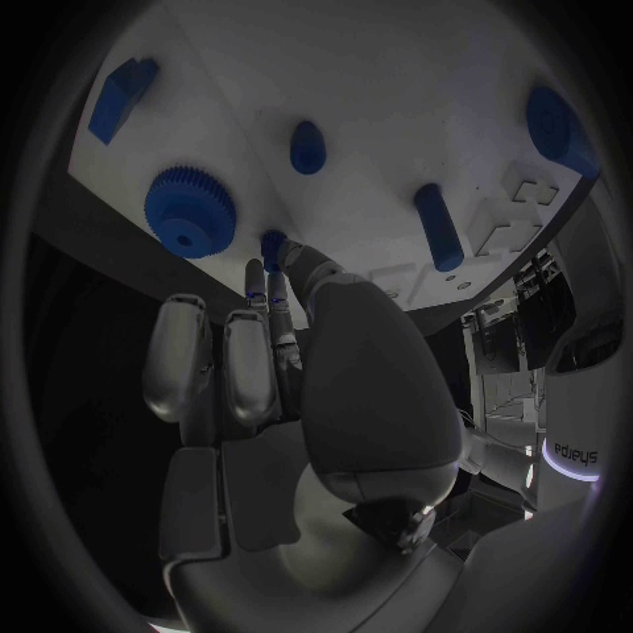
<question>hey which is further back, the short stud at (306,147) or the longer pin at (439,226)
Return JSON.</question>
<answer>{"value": "longer pin"}</answer>
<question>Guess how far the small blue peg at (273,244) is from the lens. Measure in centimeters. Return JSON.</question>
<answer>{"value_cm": 12.3}</answer>
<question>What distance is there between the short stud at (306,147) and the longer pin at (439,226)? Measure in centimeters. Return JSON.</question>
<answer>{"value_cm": 7.1}</answer>
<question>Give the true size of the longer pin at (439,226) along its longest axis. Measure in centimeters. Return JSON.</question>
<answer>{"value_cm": 4.0}</answer>
